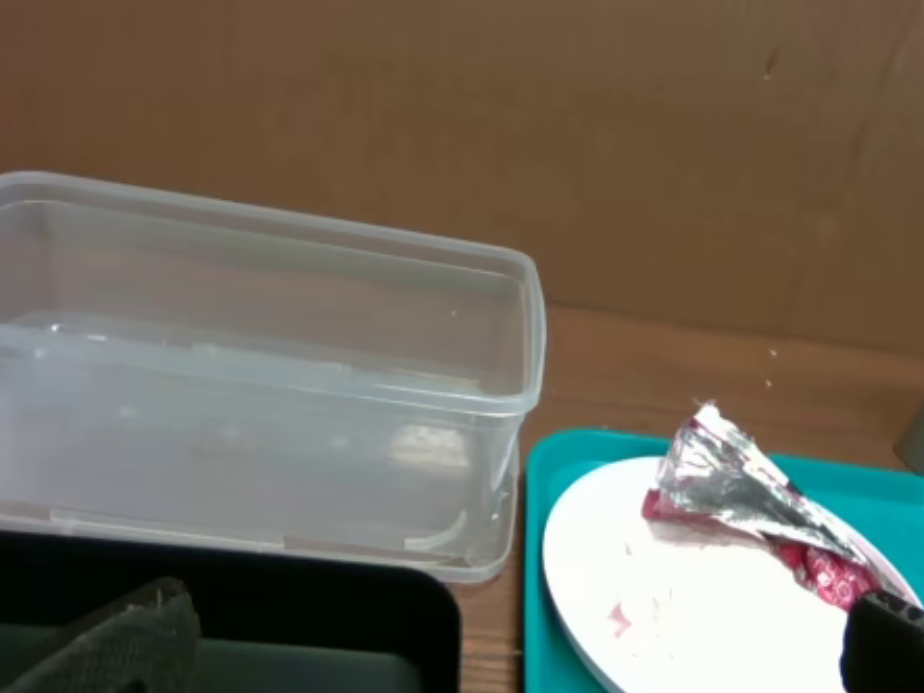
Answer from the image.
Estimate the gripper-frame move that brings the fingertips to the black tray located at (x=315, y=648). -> 8.3 cm left, 14.5 cm down, 12.6 cm forward
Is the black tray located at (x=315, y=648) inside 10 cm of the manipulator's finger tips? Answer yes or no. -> no
